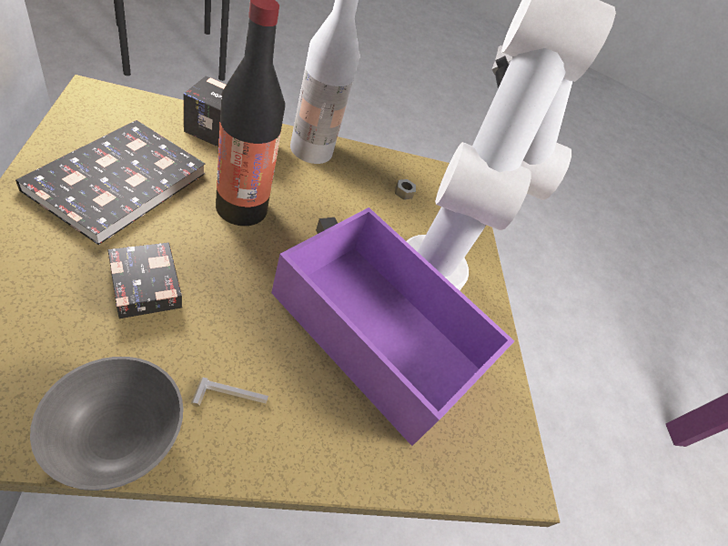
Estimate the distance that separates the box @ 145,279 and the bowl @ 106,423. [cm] 16.8
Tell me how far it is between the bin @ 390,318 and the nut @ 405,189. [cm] 26.3
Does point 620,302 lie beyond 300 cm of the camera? nope
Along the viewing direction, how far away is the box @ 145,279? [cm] 57.4
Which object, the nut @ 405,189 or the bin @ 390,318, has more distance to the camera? nut
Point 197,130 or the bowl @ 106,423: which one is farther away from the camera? point 197,130
